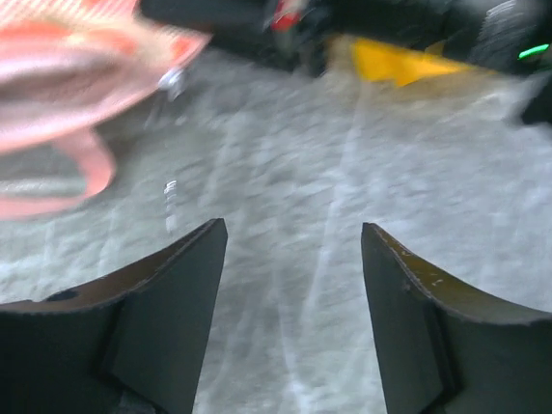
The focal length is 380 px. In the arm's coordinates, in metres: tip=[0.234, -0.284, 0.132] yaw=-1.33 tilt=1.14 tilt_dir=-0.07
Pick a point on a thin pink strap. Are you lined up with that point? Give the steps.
Thin pink strap: at (82, 146)
Where the gripper would land if it went straight down: (194, 235)
Error right in the picture: about -0.072 m
Error up in the picture: about 0.047 m
Picture right, in the arm's axes = (cos(yaw), sin(yaw)) = (cos(-1.33), sin(-1.33)) = (0.238, -0.971)
Picture up, in the arm's axes = (-sin(yaw), cos(yaw)) = (0.971, 0.238)
Move = error right * picture right + error up * picture up = -0.072 * (0.238, -0.971) + 0.047 * (0.971, 0.238) = (0.029, 0.081) m
Target = tip + move = (0.234, -0.284) + (0.029, 0.081) = (0.263, -0.203) m
Distance to move = sqrt(0.029^2 + 0.081^2) = 0.086 m
Lined up (within 0.02 m)? 0.086 >= 0.02, so no
